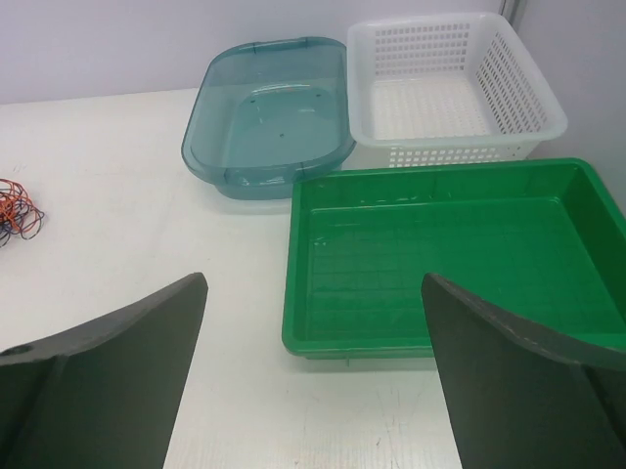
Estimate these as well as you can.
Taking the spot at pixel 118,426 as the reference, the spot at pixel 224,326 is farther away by 0.37 m.
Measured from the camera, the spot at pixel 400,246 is 0.50 m away.
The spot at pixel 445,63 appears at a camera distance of 0.74 m.
